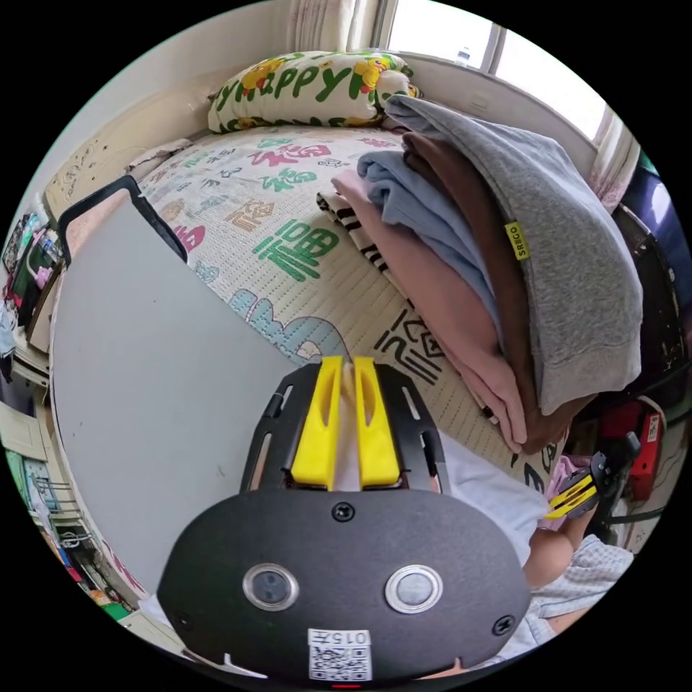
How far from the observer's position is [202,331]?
0.585ft

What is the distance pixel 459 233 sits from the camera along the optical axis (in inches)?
5.57

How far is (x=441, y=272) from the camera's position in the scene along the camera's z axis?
17.8 cm

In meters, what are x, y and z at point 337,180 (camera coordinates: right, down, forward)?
(-0.014, -0.205, 0.189)

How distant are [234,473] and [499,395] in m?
0.253

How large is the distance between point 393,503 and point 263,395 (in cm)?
14.8

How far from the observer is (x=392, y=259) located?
0.196 metres

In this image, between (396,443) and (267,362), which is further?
(267,362)

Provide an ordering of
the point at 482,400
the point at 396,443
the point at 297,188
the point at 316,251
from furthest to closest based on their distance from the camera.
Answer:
the point at 297,188 → the point at 316,251 → the point at 482,400 → the point at 396,443

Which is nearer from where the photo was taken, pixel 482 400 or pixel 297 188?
pixel 482 400

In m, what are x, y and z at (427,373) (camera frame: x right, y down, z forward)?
(0.078, 0.021, 0.193)

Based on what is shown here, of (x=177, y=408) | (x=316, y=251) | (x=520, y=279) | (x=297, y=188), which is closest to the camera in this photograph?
(x=520, y=279)

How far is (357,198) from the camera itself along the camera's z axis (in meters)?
0.193

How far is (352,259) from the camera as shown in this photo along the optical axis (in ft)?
0.764

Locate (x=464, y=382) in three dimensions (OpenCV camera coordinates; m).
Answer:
(0.124, 0.032, 0.195)

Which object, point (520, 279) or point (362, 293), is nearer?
point (520, 279)

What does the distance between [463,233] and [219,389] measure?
0.843 ft

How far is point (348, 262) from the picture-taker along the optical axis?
0.755 ft

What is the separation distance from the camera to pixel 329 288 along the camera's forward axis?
0.216 meters

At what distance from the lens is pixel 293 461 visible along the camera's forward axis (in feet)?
0.211

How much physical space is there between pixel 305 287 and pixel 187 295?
150 millimetres

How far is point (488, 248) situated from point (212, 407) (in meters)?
0.273

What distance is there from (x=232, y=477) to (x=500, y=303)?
27.5 cm
